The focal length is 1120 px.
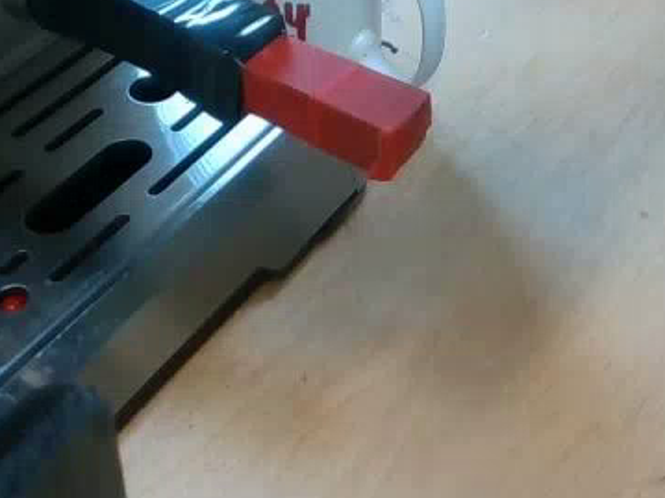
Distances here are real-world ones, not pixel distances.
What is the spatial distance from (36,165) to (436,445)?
17.6cm

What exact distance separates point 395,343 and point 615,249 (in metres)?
0.108

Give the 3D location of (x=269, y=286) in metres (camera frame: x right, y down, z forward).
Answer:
(-0.025, 0.015, 0.453)

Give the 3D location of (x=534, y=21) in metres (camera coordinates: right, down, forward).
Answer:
(0.108, -0.122, 0.592)

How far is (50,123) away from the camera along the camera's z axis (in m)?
0.438

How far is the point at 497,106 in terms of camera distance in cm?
53.8

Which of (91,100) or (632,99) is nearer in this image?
(91,100)

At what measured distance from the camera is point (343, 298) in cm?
44.8

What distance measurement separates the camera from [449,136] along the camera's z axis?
1.710ft

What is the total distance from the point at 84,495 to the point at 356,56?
433 mm

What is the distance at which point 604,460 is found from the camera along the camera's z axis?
0.390 meters

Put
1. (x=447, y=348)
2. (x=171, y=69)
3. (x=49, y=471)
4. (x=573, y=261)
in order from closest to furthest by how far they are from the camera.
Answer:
(x=49, y=471), (x=171, y=69), (x=447, y=348), (x=573, y=261)

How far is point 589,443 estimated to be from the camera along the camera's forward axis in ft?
1.298

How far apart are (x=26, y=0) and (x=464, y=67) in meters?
0.282

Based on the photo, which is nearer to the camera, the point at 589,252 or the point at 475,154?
the point at 589,252

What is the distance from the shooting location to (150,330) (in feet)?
1.257

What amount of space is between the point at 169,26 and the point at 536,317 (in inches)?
8.18

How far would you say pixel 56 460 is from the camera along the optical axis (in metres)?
0.105

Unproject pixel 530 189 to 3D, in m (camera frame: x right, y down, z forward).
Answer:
(0.088, -0.026, 0.494)

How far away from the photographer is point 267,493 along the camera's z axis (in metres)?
0.384

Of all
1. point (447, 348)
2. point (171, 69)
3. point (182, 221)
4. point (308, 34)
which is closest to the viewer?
point (171, 69)

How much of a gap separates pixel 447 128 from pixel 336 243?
9.4cm

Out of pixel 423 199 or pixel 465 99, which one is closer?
pixel 423 199
